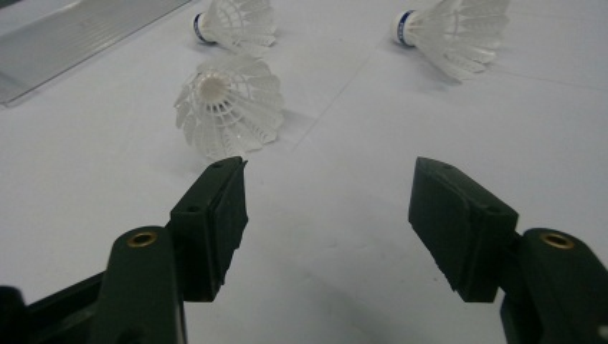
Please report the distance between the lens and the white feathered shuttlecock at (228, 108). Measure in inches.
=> The depth is 7.3 inches.
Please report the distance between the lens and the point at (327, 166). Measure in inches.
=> The depth is 7.2 inches.
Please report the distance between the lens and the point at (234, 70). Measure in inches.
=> The depth is 6.9 inches.
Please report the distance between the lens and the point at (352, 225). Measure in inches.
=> The depth is 6.2 inches.
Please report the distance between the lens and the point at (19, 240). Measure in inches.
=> The depth is 6.7 inches.
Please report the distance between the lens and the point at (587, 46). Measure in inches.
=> The depth is 9.4 inches.
